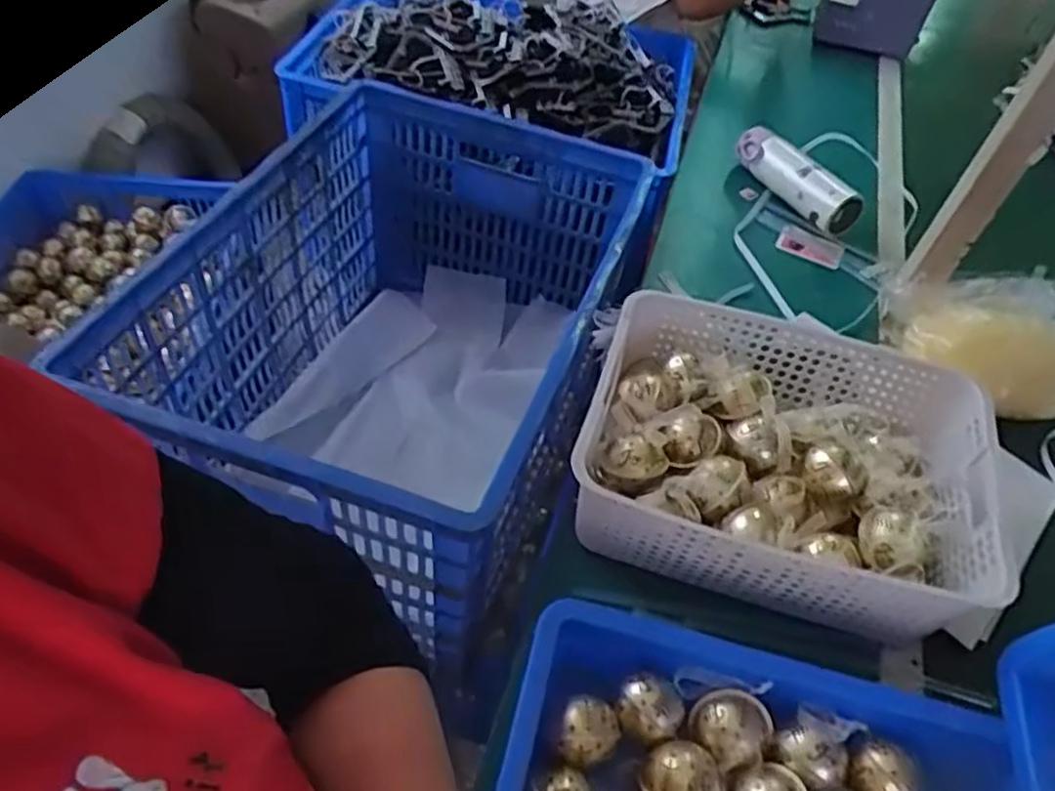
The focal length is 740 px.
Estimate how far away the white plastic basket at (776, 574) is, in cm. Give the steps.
Edges: (572, 455), (1014, 582)
Real span ~ 43.7 cm
Apparent span = sqrt((1014 - 572)**2 + (582 - 455)**2) = 460 px
Depth = focal length * real span / apparent span = 740 * 43.7 / 460 = 70.3 cm
